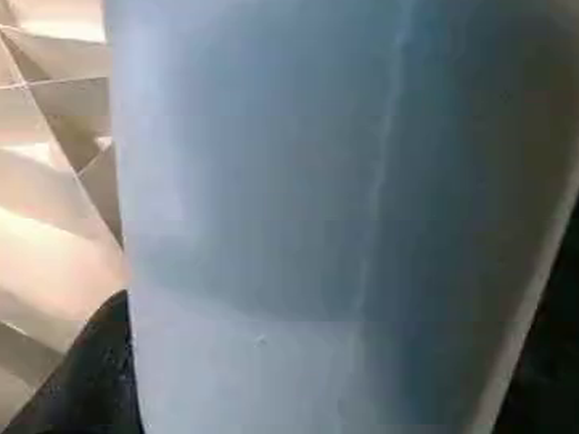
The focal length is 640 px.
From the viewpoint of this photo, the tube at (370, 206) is 4.8 cm away.
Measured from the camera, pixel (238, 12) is 4.4 cm away.
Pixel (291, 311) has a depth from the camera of 5.2 cm.
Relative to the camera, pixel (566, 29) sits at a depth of 4.5 cm.
